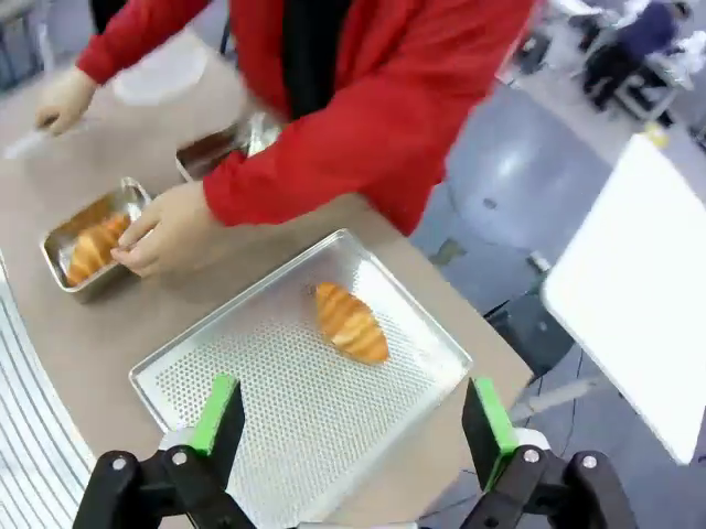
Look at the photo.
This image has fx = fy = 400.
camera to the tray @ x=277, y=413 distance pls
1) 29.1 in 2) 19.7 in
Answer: 2)
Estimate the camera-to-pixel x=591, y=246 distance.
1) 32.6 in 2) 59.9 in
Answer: 1)
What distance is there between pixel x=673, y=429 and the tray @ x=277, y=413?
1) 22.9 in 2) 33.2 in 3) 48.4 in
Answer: 2)
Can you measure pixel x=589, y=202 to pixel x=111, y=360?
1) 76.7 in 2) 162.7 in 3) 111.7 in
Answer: 3)
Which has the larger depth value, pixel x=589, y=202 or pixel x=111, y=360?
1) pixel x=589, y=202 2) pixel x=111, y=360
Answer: 1)
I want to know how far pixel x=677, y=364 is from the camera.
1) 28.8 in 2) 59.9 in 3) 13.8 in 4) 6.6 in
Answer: 1)
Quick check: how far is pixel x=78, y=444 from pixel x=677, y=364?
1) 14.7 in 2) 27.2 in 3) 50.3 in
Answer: 3)
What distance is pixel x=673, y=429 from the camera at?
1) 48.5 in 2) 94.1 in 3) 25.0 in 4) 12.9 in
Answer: 3)
